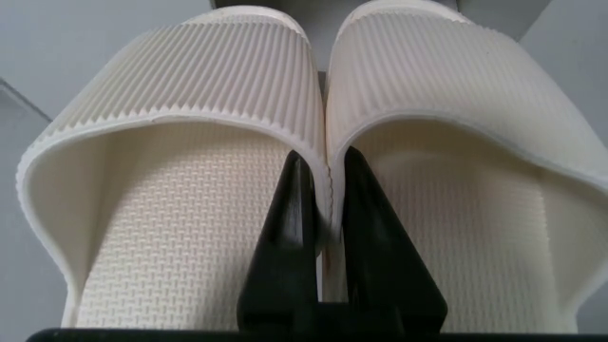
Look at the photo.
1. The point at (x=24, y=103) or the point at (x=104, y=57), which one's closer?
point at (x=104, y=57)
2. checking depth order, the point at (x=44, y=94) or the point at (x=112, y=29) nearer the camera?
point at (x=112, y=29)
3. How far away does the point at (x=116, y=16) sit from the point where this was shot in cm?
24.0
